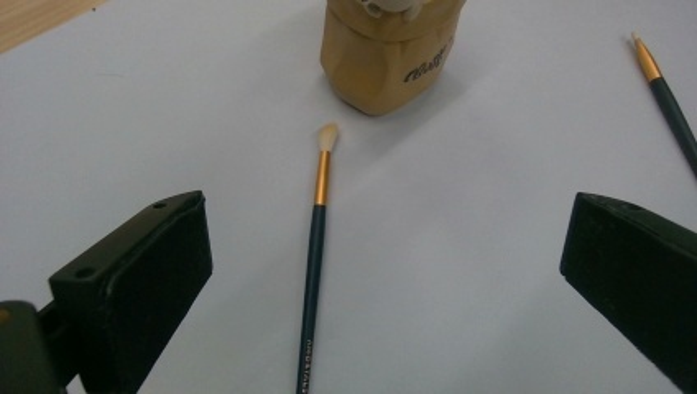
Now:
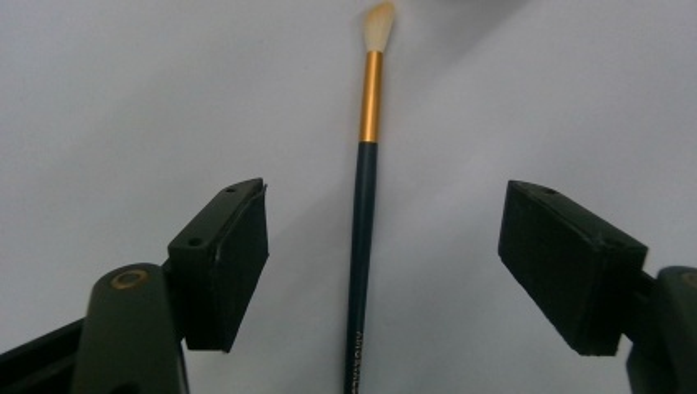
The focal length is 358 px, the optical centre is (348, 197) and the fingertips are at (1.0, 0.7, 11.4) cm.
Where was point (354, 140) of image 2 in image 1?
[309, 205]
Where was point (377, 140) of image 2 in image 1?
[326, 204]
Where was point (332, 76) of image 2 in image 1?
[297, 166]
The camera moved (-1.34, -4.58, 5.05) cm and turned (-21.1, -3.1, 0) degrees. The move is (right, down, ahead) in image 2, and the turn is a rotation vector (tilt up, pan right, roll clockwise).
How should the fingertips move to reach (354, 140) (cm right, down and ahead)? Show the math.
Match in image 1: (309, 205)
Lens distortion: small
Corrected for the turn = (309, 205) rotated by (21.1, 3.1, 0) degrees = (327, 68)
Disparity in y = 68 − 140 = -72 px
Pixels from centre = 68 − 197 = -129 px
Depth = (focal length × move down − pixels from centre × move ahead) / disparity = (358 × (-4.58) − (-129) × 5.05) / (-72) = (-1639.64 − (-651.45)) / (-72) = -988.19 / (-72) = 13.7 cm
Right of the camera = (x − centre x) × depth / focal length = (354 − 348) × 13.7 / 358 = 0.2 cm
Down from the camera = (y − centre y) × depth / focal length = (140 − 197) × 13.7 / 358 = -2.2 cm
Offset = (right, down, depth) − fingertips = (0.2, -2.2, 13.7) − (1.0, 0.7, 11.4) = (-0.8, -2.9, 2.3) cm
Would closing now pinch that exact spot? no
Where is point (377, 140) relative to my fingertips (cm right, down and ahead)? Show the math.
Match in image 1: (326, 204)
Lens distortion: small
Corrected for the turn = (326, 204) rotated by (21.1, 3.1, 0) degrees = (345, 67)
Disparity in y = 67 − 140 = -73 px
Pixels from centre = 67 − 197 = -130 px
Depth = (focal length × move down − pixels from centre × move ahead) / disparity = (358 × (-4.58) − (-130) × 5.05) / (-73) = (-1639.64 − (-656.5)) / (-73) = -983.14 / (-73) = 13.5 cm
Right of the camera = (x − centre x) × depth / focal length = (377 − 348) × 13.5 / 358 = 1.1 cm
Down from the camera = (y − centre y) × depth / focal length = (140 − 197) × 13.5 / 358 = -2.1 cm
Offset = (right, down, depth) − fingertips = (1.1, -2.1, 13.5) − (1.0, 0.7, 11.4) = (0.1, -2.8, 2.1) cm
Would closing now pinch that exact spot? no
